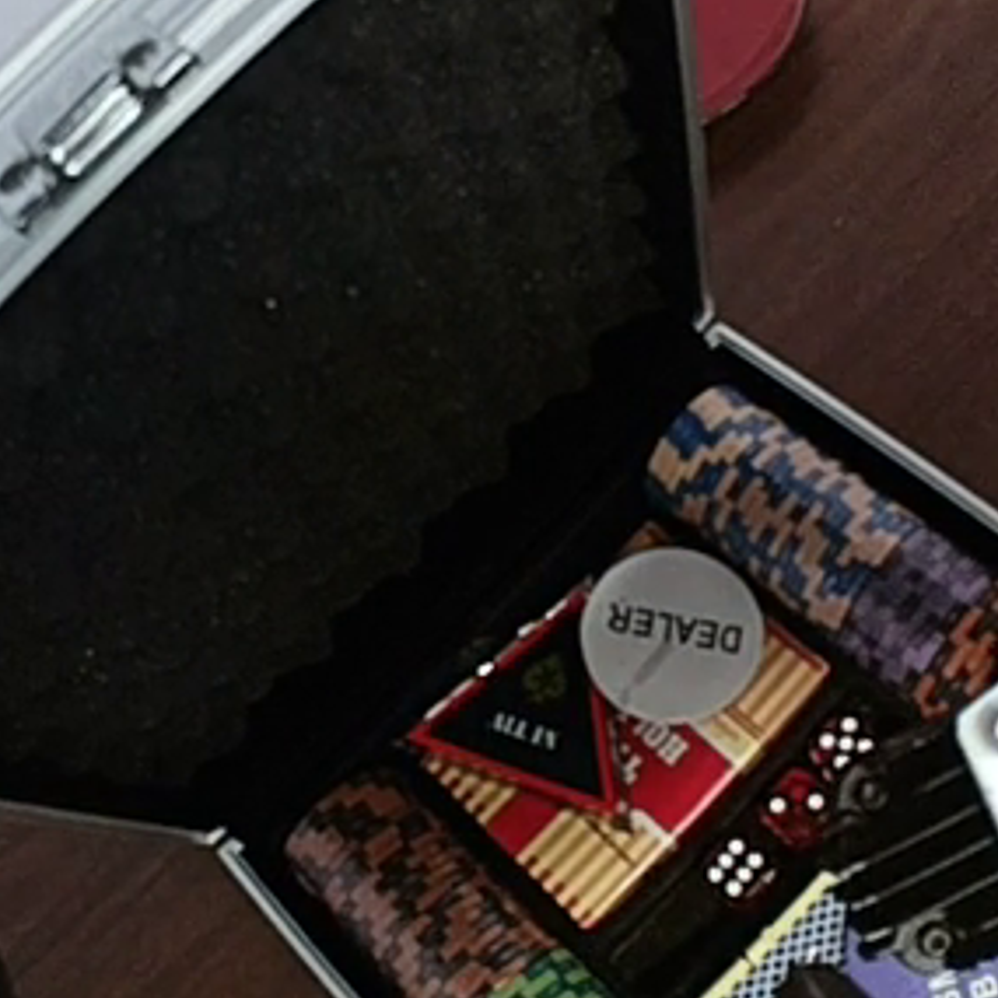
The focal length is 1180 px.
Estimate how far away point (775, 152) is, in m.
0.386
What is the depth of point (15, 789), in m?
0.228
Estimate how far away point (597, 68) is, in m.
0.221
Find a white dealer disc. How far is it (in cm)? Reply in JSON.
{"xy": [670, 625], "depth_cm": 29.0}
